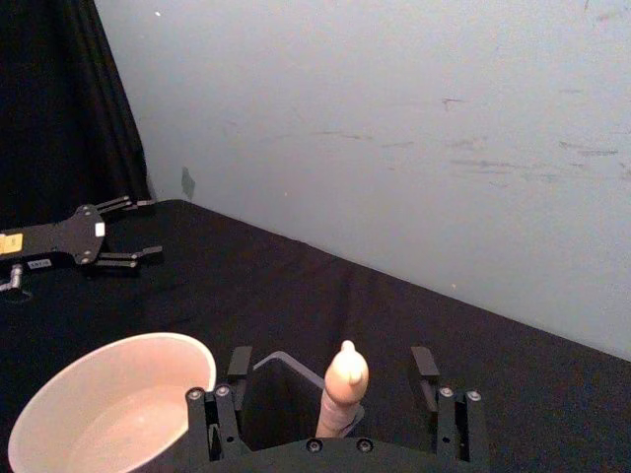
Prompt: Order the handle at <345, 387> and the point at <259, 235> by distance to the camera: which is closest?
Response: The handle at <345, 387>.

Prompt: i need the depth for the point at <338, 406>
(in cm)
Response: 15.3 cm.

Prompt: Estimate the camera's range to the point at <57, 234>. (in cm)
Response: 37.8 cm.

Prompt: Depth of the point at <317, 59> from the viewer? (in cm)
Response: 47.4 cm.

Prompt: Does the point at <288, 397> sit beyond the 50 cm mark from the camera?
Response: Nope.

